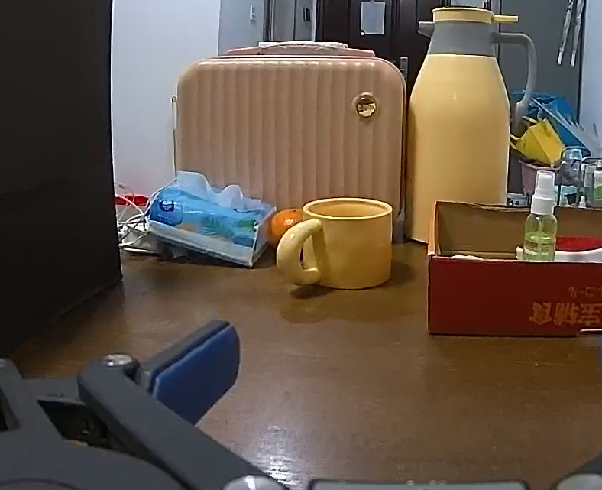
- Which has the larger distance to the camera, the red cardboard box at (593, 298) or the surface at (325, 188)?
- the surface at (325, 188)
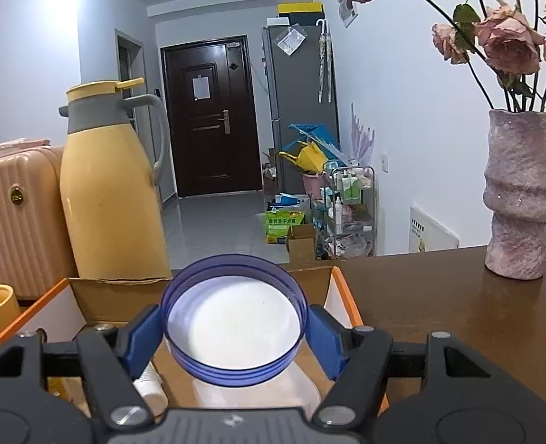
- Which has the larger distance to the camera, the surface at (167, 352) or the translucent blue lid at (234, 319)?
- the surface at (167, 352)
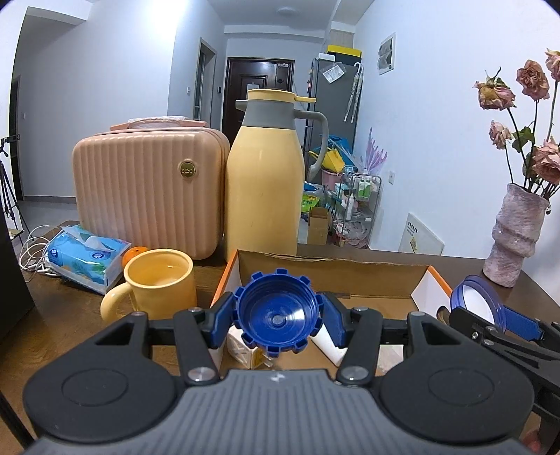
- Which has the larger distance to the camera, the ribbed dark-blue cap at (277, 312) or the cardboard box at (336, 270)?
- the cardboard box
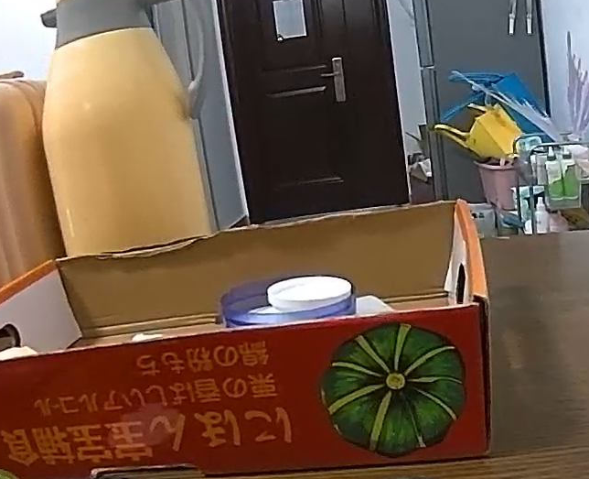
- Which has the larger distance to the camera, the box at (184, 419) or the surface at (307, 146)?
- the surface at (307, 146)
